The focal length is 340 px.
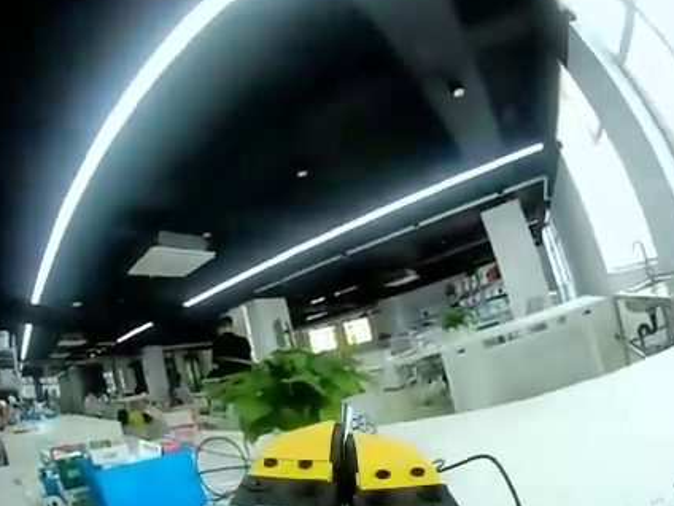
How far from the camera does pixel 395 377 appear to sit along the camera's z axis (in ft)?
12.548

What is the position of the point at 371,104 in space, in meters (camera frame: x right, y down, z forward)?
(0.254, -1.171, 2.466)

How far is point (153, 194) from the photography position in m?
2.796

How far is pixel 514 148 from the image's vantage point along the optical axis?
332.8 cm

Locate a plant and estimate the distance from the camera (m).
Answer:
(283, 392), 0.674 m

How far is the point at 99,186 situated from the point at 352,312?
12.370ft

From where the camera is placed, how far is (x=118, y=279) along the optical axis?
13.108 feet

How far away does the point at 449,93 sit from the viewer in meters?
2.460

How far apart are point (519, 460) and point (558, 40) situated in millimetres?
2809

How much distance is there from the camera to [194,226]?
3.450 meters

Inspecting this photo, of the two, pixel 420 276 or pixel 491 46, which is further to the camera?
pixel 420 276

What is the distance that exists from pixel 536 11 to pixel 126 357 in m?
7.389

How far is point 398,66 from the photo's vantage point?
84.29 inches

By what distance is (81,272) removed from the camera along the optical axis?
11.696 ft

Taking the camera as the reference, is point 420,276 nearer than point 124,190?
No

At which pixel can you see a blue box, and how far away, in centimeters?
(148, 489), 42.2 centimeters

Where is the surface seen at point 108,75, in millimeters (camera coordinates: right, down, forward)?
(-1449, -1121, 1541)

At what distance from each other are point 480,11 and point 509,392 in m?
2.298

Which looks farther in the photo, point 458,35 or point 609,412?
point 458,35
